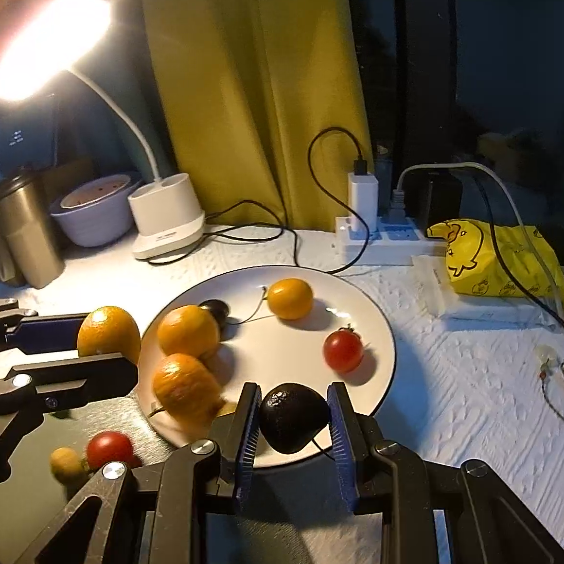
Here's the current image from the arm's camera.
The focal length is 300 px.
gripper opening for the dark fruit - 2.7 cm
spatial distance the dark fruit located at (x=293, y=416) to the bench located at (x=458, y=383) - 14.2 cm
